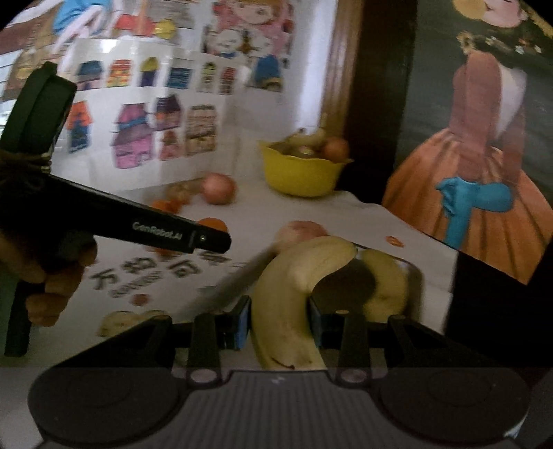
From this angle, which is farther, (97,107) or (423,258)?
(423,258)

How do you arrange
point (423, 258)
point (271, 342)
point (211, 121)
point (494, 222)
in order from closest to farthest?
point (271, 342)
point (423, 258)
point (211, 121)
point (494, 222)

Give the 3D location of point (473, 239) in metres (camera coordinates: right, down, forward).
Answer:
(0.604, 0.002, 0.624)

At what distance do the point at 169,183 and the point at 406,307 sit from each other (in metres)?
0.436

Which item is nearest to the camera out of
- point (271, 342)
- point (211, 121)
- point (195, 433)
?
point (195, 433)

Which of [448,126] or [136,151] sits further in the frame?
[448,126]

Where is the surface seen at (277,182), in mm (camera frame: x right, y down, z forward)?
(-3, -122, 550)

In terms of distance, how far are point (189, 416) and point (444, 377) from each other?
0.059 meters

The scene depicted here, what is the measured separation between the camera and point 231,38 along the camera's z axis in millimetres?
393

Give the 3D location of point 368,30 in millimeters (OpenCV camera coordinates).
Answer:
(245, -568, 491)

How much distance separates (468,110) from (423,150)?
204mm

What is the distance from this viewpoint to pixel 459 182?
61.1 centimetres

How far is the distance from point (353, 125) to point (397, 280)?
0.528 m

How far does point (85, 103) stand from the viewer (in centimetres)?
26.1

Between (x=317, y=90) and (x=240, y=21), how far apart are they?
291 millimetres

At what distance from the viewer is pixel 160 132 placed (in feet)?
1.264

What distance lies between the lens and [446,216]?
2.201ft

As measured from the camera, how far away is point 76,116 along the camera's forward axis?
260mm

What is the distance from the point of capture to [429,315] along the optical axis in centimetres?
26.5

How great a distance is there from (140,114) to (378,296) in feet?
1.427

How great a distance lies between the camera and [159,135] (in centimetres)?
38.6

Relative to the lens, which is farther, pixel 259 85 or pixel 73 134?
pixel 259 85

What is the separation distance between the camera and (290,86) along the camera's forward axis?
58.3 centimetres
